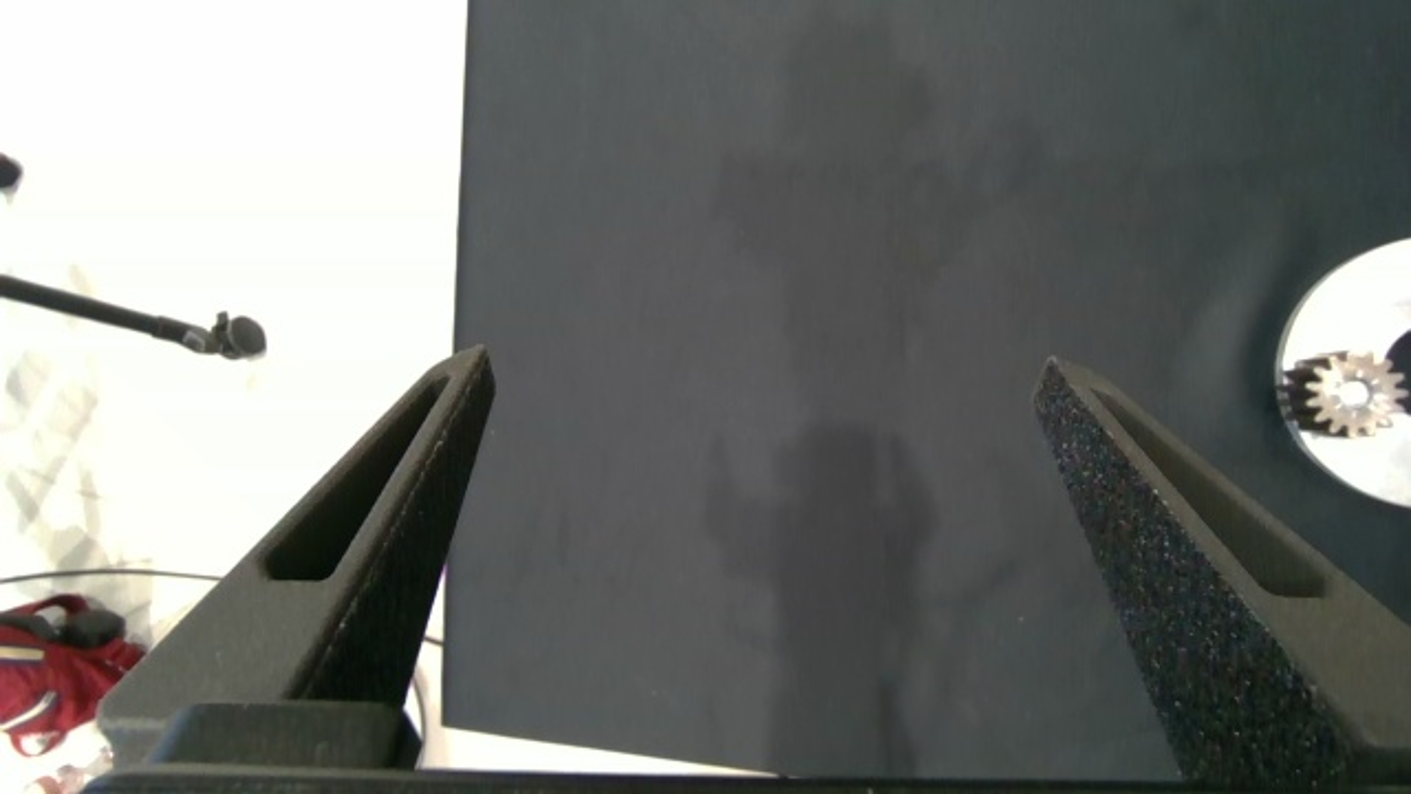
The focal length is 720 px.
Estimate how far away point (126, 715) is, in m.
0.063
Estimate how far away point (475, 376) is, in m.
0.114
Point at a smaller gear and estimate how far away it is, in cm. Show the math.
Position in the image: (1345, 393)
Edge pixels: (1344, 353), (1344, 435)
Size in the image = 435 - 353 = 82 px
True size ≈ 4.1 cm
Depth = focal length * true size / size in the image = 720 * 4.1 / 82 = 36.0 cm
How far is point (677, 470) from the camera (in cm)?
44.1
